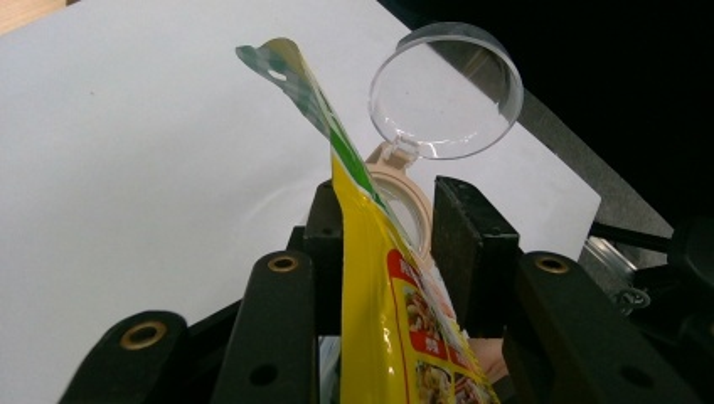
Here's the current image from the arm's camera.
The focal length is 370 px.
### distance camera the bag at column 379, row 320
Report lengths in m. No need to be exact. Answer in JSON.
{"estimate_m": 0.07}

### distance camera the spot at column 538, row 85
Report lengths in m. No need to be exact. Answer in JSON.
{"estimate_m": 1.21}

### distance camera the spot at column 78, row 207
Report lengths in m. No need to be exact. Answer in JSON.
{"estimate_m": 0.25}

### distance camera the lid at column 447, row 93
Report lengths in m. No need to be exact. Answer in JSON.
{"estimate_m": 0.20}

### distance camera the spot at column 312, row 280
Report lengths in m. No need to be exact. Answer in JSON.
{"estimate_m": 0.07}

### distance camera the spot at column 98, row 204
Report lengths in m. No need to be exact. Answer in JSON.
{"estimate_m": 0.26}

